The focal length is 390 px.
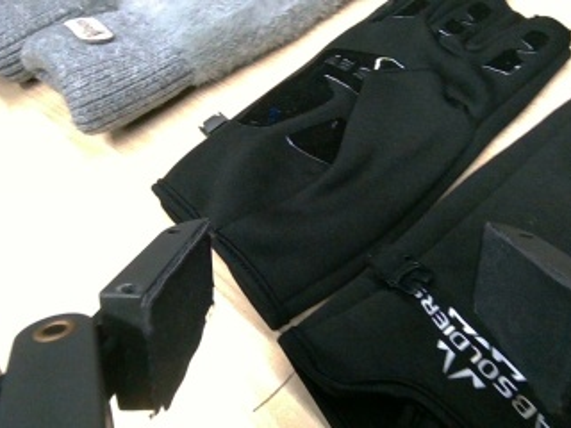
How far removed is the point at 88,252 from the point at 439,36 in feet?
0.604

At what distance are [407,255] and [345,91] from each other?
0.089 m

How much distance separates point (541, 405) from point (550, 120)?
0.103 m

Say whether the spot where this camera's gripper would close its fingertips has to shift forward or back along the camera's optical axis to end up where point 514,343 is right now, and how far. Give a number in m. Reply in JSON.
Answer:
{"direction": "back", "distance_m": 0.033}

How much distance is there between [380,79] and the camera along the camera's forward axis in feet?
0.558

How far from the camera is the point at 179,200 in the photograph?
0.495ft

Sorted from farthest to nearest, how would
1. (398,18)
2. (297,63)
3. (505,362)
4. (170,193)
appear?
(297,63) → (398,18) → (170,193) → (505,362)

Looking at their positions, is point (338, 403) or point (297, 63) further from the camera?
point (297, 63)

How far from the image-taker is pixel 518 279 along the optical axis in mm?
76

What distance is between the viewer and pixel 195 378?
0.424 ft

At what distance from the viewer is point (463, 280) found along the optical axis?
0.114 meters

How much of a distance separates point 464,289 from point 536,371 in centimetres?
4.2

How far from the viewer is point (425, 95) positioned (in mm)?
158

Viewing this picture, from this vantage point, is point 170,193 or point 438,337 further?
point 170,193

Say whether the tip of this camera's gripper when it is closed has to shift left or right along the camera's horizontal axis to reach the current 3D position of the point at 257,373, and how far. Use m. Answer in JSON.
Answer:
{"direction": "left", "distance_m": 0.023}

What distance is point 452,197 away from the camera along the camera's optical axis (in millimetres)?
131

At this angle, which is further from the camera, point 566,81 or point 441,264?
point 566,81

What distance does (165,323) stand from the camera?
7.0 centimetres

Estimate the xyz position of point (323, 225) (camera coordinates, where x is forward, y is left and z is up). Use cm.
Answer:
(13.2, -1.3, -0.4)

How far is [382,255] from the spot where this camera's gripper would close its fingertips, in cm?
2.2

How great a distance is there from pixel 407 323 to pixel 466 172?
70mm

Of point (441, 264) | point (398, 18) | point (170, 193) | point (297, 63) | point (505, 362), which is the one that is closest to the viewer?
point (505, 362)

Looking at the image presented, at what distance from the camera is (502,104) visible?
155 millimetres

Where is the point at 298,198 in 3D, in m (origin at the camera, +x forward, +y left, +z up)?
(0.142, -0.005, 0.006)

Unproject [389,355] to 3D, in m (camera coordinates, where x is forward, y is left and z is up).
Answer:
(0.108, -0.030, -0.040)

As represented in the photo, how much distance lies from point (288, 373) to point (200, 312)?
51mm

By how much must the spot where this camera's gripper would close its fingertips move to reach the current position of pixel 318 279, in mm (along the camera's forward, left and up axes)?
(13, 4, -14)
